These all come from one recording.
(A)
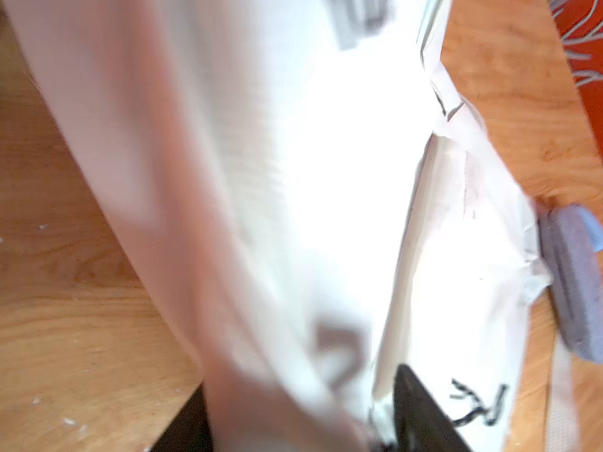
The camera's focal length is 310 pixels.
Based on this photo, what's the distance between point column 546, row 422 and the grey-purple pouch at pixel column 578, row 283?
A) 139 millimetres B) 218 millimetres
A
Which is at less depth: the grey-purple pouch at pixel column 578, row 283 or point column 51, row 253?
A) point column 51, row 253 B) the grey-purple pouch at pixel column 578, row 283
A
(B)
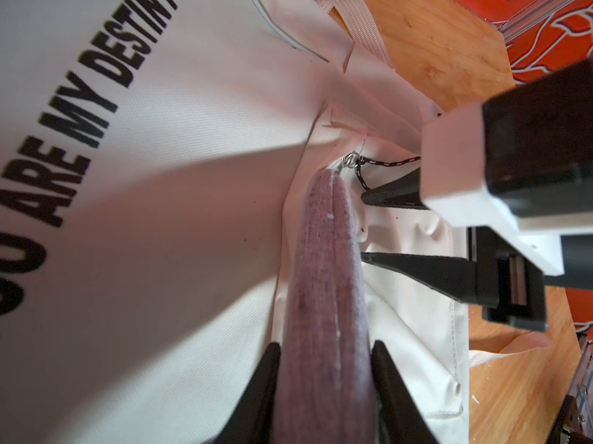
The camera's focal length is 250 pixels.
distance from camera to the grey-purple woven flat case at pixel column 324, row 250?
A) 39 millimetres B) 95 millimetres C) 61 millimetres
B
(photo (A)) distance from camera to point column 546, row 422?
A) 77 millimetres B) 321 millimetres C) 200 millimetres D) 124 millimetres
B
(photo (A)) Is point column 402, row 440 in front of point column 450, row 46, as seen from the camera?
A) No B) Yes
B
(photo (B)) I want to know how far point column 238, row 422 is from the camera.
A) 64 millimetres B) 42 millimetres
A
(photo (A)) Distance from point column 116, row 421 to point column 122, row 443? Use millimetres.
12 millimetres.
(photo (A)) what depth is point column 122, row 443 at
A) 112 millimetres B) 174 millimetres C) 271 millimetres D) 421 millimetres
B
